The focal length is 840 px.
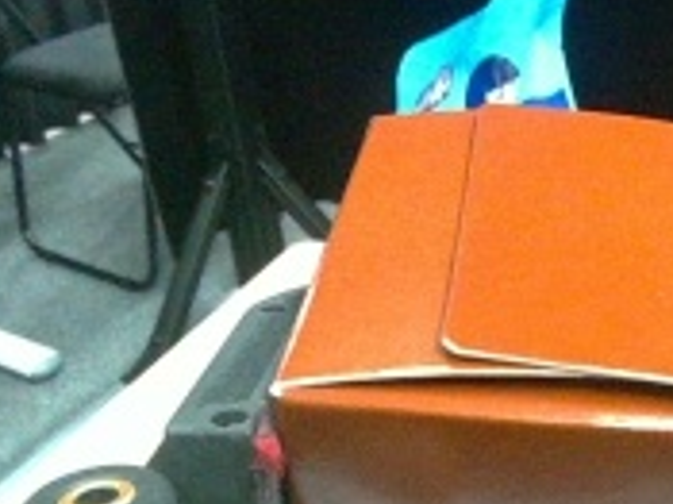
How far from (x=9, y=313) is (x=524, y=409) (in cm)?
185.6

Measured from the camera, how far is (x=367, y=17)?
1.32 m

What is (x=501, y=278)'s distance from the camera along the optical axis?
0.08 metres

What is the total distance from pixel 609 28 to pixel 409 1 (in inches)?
12.45

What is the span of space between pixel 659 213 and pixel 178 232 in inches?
64.07

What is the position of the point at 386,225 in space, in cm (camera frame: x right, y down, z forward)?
(0.6, -0.3, 9.5)

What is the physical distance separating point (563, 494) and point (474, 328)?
0.65 inches

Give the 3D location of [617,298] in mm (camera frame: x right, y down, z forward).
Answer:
(28, 4, 78)

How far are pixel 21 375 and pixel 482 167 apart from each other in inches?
63.83

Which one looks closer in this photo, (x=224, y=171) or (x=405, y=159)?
(x=405, y=159)

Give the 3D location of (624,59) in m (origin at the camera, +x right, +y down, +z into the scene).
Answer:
(0.379, -0.252, 1.070)

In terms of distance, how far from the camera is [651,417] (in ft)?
0.22

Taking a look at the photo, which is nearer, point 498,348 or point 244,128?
point 498,348

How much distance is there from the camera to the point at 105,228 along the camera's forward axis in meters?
2.08

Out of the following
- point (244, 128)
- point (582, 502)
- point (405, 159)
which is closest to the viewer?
point (582, 502)

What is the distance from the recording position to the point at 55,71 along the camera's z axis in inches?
66.95

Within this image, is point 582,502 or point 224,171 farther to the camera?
point 224,171

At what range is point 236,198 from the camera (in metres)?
1.61

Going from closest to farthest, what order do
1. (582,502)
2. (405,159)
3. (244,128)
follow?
1. (582,502)
2. (405,159)
3. (244,128)

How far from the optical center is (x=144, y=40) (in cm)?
151.5

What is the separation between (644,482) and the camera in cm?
6.8

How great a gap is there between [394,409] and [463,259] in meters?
0.02

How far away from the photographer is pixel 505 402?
0.226 feet
